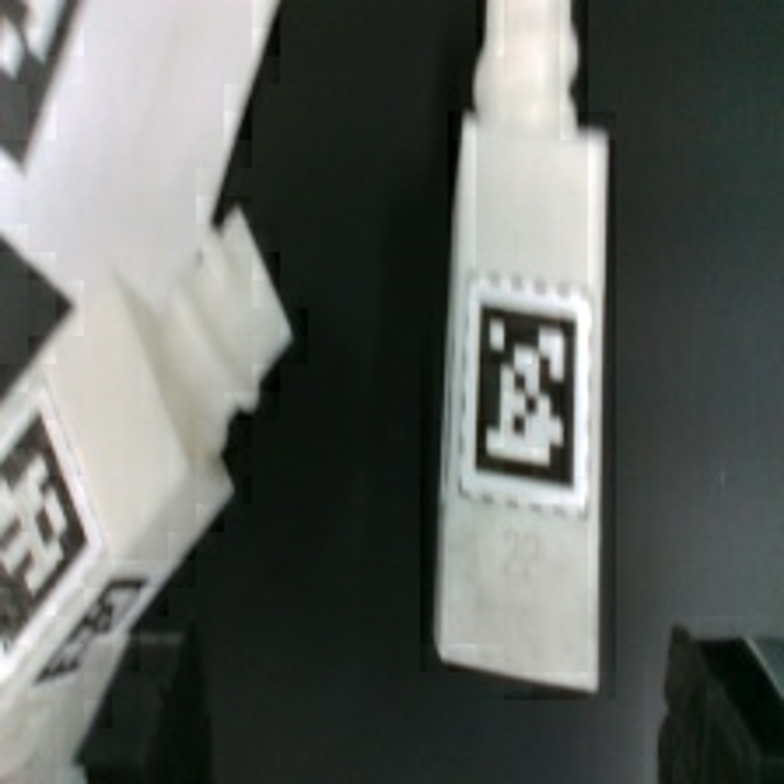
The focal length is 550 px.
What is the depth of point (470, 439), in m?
0.112
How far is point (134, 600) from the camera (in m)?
0.132
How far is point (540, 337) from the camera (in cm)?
11.4
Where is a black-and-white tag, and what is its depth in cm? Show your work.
Pixel: (526, 390)
Edge pixels: (463, 392), (586, 394)
Apparent size = sqrt((586 - 463)**2 + (394 - 392)**2) = 123 px
Physical size ~ 2.5 cm
Distance from the camera = focal length * physical size / apparent size = 550 * 2.5 / 123 = 11.2 cm
